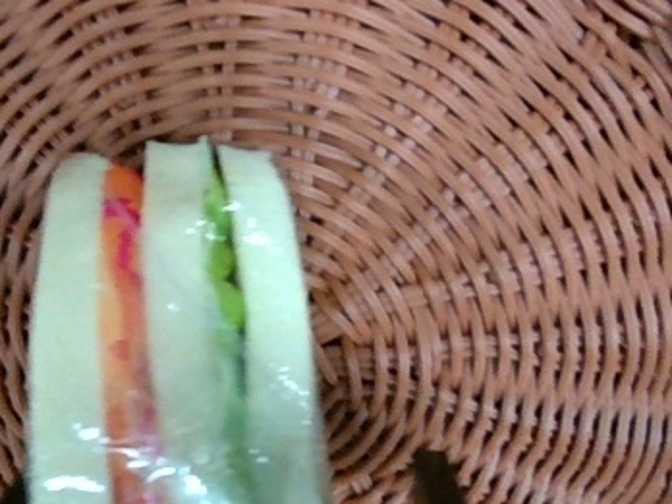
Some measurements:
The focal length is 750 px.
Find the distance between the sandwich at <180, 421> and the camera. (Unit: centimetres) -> Approximately 12.5 centimetres.
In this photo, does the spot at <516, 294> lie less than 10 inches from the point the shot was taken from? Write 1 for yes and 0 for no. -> 1
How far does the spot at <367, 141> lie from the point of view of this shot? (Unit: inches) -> Approximately 6.7 inches.
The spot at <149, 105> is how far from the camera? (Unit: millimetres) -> Approximately 169 millimetres.
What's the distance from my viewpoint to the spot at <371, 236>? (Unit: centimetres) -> Approximately 17.5 centimetres.
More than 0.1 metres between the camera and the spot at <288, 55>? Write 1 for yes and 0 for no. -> 1
